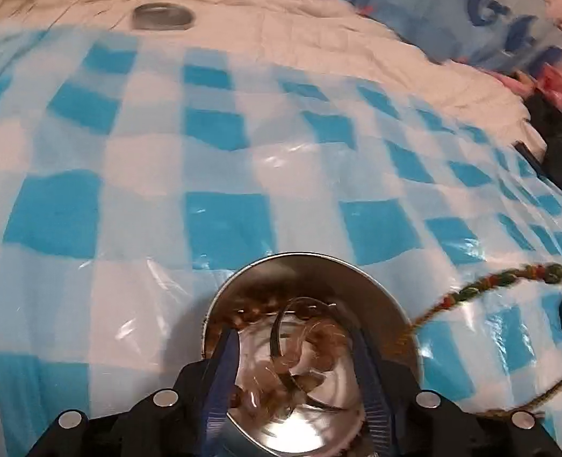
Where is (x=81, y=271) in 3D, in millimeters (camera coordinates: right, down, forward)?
(-101, 20, 145)

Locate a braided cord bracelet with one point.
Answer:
(511,277)

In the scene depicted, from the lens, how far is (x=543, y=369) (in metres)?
0.204

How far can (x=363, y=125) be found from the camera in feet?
1.139

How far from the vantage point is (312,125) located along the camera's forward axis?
0.947 ft

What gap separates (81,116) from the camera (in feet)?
0.672

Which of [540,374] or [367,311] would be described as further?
[540,374]

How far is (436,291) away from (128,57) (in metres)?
0.364

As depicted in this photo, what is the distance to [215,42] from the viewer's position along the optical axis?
1.351 ft

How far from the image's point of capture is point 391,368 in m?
0.086

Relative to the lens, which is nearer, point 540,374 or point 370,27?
point 540,374

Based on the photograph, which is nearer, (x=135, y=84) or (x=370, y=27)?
(x=135, y=84)

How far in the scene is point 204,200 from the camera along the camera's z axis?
0.205 metres

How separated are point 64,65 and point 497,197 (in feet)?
1.618

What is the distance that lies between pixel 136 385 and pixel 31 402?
0.052 meters

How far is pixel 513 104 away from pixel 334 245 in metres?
0.940

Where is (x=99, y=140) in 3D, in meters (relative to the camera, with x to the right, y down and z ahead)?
(-0.128, -0.064, 0.203)

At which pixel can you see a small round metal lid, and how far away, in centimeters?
(163, 16), 42.1 centimeters

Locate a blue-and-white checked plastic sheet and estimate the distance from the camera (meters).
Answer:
(242,161), 0.243 meters

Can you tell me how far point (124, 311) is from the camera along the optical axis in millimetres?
144
